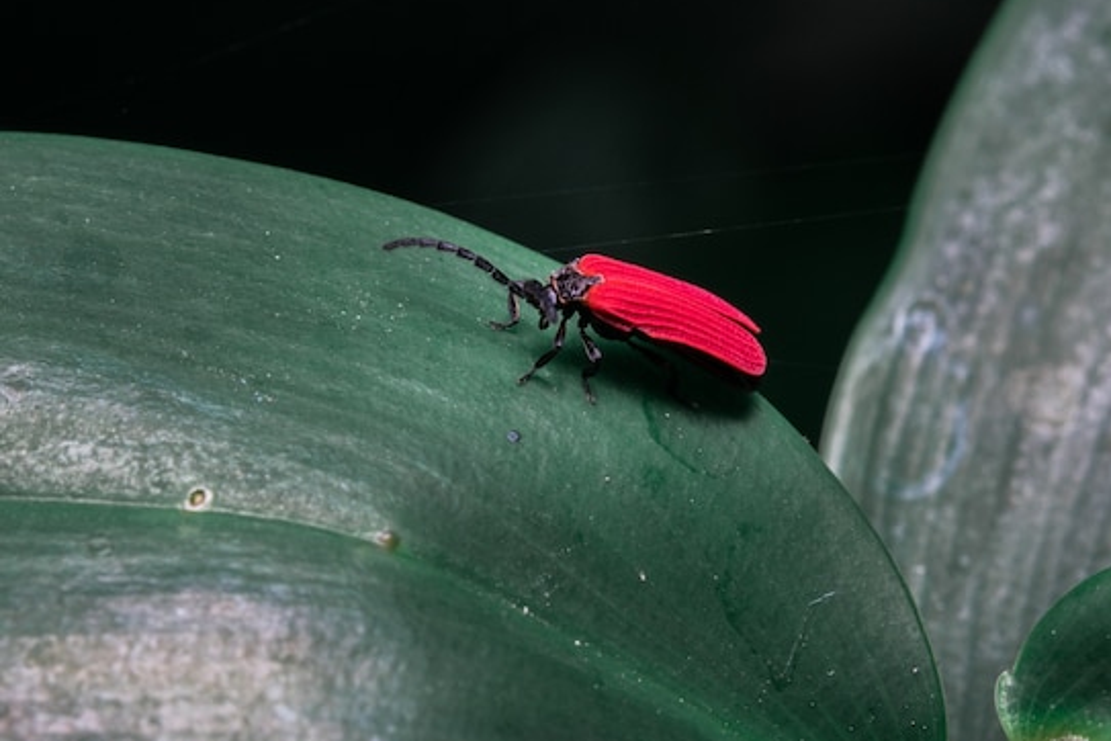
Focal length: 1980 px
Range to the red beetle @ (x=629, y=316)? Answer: 3.0 inches
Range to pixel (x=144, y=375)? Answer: 2.3 inches
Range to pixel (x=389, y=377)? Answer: 2.4 inches
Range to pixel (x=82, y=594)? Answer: 2.1 inches
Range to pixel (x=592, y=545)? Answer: 2.4 inches
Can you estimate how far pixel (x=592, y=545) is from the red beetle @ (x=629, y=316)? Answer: 0.6 inches
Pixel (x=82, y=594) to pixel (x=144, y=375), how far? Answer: 0.3 inches
